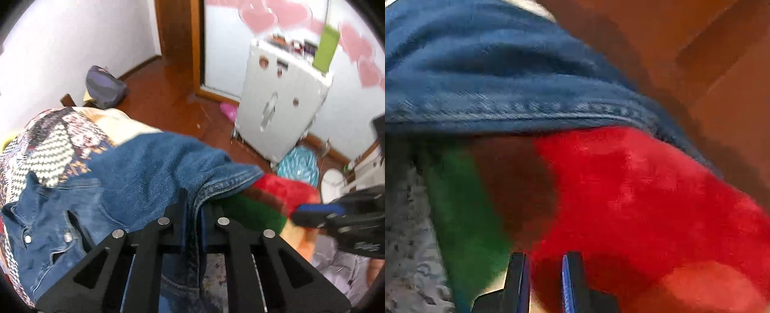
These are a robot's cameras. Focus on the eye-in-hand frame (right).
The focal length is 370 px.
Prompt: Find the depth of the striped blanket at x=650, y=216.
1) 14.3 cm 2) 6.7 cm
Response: 1

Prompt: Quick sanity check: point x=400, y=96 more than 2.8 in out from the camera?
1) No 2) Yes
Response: 2

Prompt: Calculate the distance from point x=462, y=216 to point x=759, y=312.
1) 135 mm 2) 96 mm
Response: 1

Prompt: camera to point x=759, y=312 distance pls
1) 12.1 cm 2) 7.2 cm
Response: 1

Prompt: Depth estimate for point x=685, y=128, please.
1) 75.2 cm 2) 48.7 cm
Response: 1

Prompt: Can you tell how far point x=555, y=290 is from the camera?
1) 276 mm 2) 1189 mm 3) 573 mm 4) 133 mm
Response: 4

